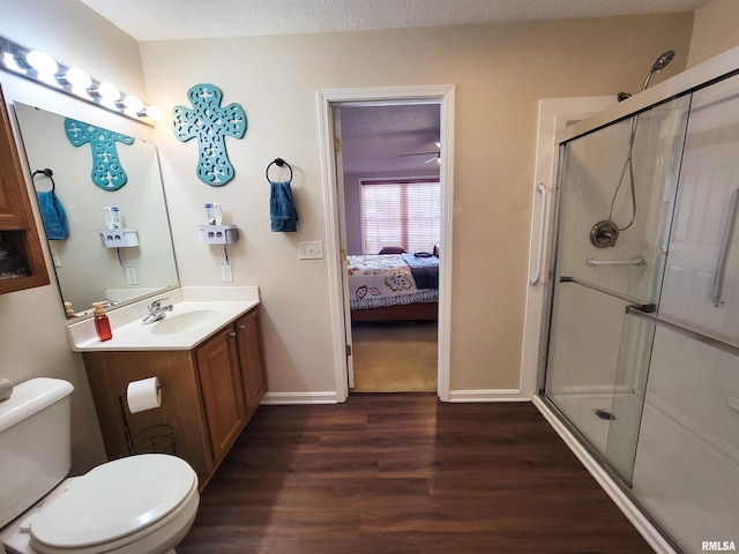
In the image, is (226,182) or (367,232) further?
(367,232)

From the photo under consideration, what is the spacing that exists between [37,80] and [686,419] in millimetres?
3558

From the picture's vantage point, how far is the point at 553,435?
5.92 ft

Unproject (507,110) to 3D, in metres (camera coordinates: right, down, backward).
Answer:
(0.85, -1.03, -1.79)

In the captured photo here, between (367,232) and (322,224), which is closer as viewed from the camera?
(322,224)

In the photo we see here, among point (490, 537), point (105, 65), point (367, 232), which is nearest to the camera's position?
point (490, 537)

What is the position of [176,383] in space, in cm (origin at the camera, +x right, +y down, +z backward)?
(-91, 50, -137)

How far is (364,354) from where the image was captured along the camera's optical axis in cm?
290

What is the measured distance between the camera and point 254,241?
78.3 inches

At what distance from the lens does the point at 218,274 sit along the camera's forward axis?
2.03m

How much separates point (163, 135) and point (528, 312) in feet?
8.88

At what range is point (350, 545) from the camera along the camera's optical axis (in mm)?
1233

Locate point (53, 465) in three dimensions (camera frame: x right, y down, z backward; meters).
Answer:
(-1.18, 0.71, -1.09)

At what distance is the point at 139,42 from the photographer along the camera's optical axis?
178 centimetres

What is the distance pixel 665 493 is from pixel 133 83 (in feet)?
11.6

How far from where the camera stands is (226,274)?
203 cm

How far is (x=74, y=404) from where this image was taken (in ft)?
4.53

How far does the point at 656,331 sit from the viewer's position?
1.63 meters

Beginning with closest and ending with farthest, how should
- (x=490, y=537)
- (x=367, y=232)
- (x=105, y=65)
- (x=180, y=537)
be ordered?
(x=180, y=537) < (x=490, y=537) < (x=105, y=65) < (x=367, y=232)

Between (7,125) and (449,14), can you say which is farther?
(449,14)

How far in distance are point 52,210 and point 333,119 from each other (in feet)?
4.99

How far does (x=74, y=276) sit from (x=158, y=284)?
48cm

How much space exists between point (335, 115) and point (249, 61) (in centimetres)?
59
